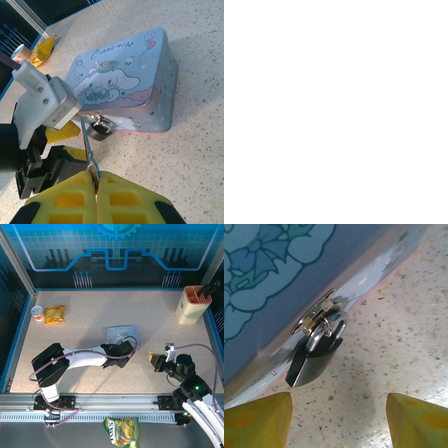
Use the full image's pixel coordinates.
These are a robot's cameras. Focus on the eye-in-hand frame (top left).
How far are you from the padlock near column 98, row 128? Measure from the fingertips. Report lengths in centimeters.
19.0 cm

